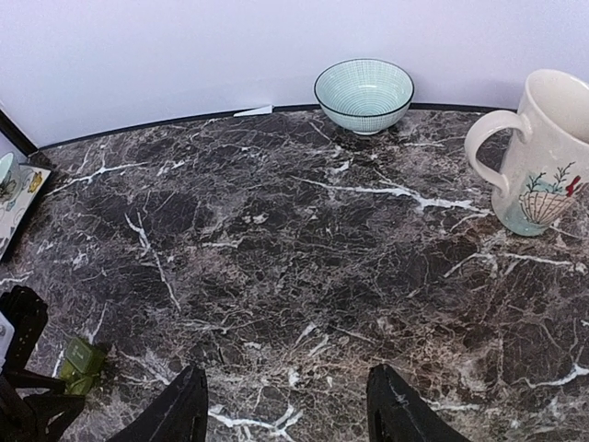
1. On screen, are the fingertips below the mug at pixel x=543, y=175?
yes
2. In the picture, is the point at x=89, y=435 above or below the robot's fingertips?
below
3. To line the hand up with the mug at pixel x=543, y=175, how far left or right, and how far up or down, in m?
right: 0.196, up: 0.040
